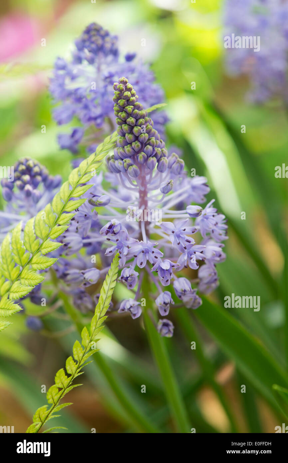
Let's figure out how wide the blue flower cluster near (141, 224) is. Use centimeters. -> About 7 centimeters
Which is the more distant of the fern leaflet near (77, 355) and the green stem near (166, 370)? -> The green stem
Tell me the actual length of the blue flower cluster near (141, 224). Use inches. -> About 4 inches
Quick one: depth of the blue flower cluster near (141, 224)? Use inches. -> About 10 inches
